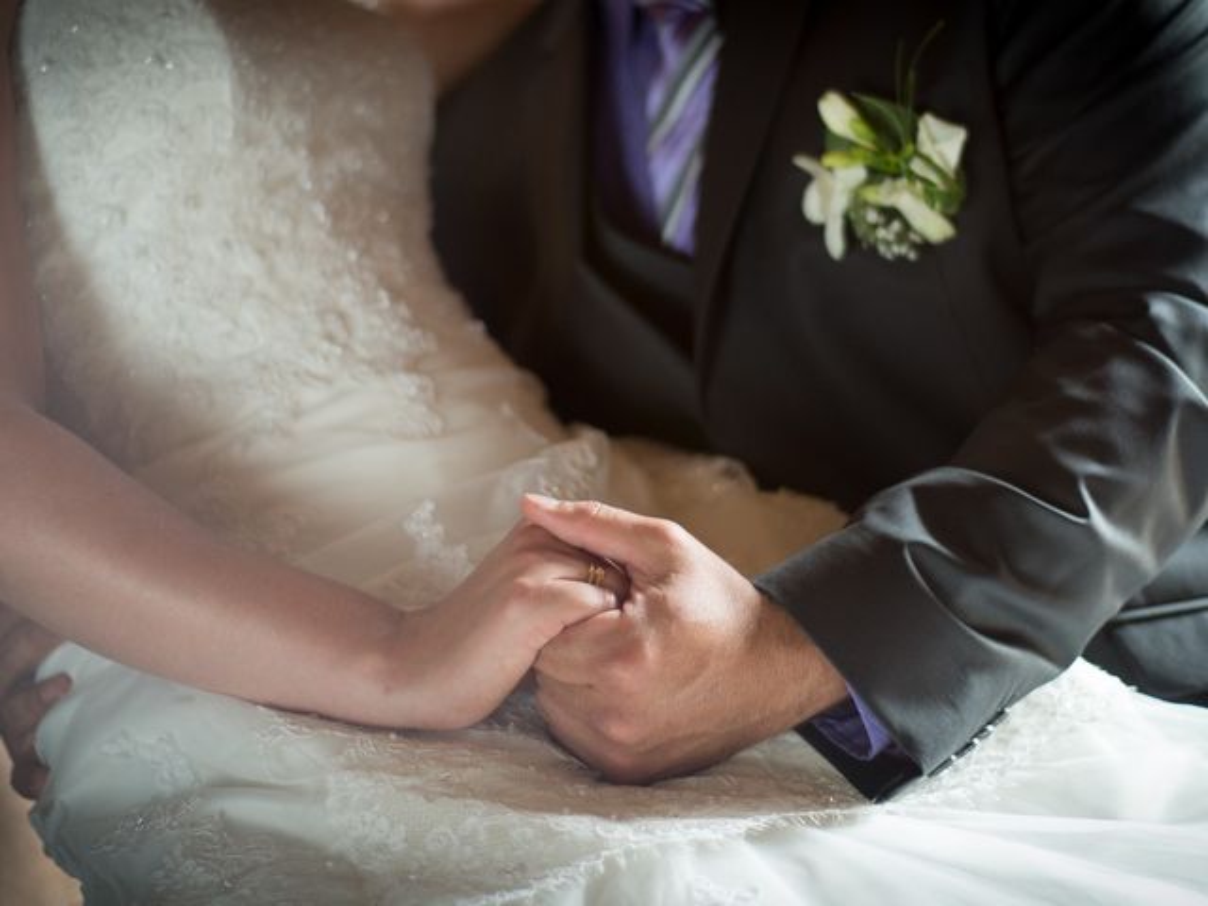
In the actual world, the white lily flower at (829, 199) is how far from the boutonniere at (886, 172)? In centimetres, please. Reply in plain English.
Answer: Close to 3.1 centimeters.
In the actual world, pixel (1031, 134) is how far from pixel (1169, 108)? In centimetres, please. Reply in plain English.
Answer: Close to 7.1 centimeters.
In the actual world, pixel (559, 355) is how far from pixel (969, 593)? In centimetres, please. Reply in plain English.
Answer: Close to 35.2 centimeters.
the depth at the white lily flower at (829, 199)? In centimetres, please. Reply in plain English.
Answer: The white lily flower at (829, 199) sits about 104.6 centimeters away.
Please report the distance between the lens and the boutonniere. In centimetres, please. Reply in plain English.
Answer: Maybe 103.8 centimeters.
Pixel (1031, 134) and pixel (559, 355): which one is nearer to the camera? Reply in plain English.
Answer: Pixel (1031, 134) is the nearer one.
